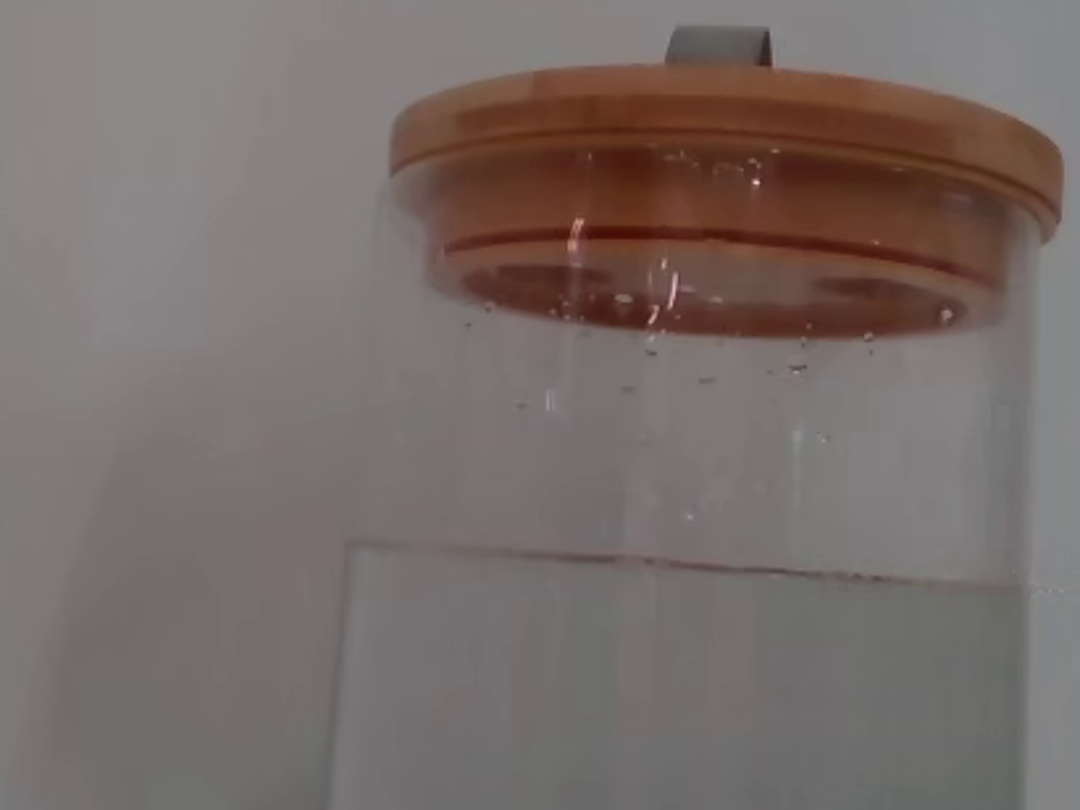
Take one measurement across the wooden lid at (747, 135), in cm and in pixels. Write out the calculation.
Real span ~ 12.8 cm
Endpoints: (416, 103), (1060, 166)
Apparent span = sqrt((1060 - 416)**2 + (166 - 103)**2) = 647 px
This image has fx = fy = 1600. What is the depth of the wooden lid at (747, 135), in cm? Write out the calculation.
Depth = focal length * real span / apparent span = 1600 * 12.8 / 647 = 31.7 cm
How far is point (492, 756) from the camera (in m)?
0.287
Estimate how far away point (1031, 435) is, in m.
0.471
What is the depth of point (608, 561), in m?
0.288
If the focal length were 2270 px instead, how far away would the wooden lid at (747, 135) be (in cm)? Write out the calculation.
Depth = focal length * real span / apparent span = 2270 * 12.8 / 647 = 44.9 cm
